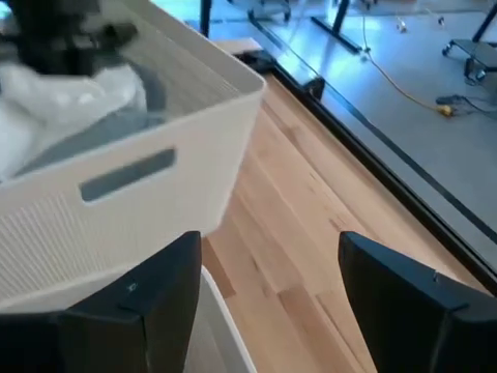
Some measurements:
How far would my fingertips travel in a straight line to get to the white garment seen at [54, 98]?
It's 257 mm.
